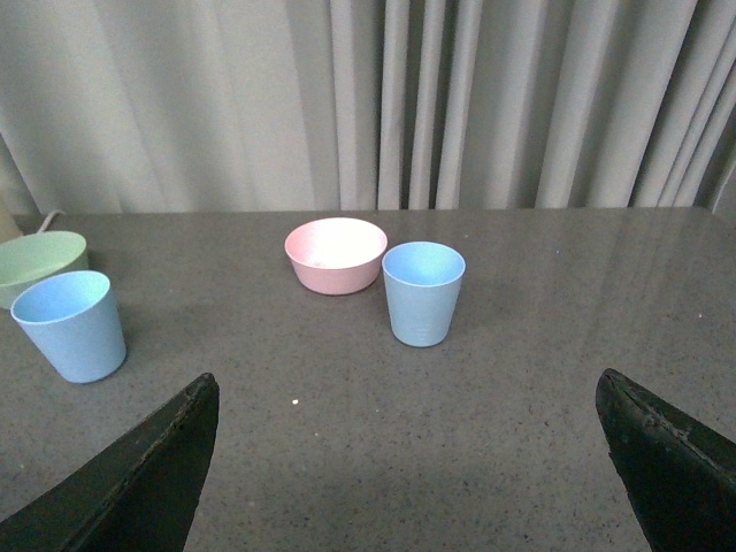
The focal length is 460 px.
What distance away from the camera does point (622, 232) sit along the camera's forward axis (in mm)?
647

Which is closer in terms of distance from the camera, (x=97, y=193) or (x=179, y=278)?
(x=179, y=278)

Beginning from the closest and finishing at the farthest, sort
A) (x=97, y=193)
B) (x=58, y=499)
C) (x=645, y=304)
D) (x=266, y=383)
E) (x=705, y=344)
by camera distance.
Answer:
(x=58, y=499), (x=266, y=383), (x=705, y=344), (x=645, y=304), (x=97, y=193)

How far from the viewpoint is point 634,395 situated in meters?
0.09

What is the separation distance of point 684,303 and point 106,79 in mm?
769

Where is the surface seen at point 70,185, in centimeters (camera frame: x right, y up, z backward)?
(-46.7, 15.1, -71.3)

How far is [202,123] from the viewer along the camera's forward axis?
25.71 inches

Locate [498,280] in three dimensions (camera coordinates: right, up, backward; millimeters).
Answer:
(156, 2, -550)

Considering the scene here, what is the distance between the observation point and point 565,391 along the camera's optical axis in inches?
15.73

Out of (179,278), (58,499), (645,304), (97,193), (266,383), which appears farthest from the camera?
(97,193)

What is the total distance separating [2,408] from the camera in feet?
1.29

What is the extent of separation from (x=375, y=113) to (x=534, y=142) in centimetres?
24.3

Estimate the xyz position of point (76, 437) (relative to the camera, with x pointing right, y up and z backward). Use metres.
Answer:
(-0.236, -0.126, -0.366)

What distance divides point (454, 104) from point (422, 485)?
1.588 ft

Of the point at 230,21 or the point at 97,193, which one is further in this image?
the point at 97,193

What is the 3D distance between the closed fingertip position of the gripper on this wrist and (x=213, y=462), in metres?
0.30

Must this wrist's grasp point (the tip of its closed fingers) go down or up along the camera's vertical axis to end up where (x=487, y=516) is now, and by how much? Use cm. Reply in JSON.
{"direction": "down", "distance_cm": 13.7}

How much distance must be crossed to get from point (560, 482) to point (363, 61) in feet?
1.70

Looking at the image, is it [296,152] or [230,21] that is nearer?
[230,21]

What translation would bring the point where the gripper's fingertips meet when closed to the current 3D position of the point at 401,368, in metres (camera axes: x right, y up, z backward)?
(0.023, -0.058, -0.325)

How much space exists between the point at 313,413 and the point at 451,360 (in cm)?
13.9

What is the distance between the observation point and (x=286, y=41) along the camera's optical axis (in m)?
0.57

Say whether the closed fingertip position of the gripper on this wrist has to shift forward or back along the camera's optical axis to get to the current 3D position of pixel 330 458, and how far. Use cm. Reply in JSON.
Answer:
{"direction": "forward", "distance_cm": 24.7}

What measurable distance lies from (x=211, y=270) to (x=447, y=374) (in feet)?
1.07

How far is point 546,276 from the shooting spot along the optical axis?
0.55m

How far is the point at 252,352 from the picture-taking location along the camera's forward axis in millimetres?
447

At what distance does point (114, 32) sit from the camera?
57.1 cm
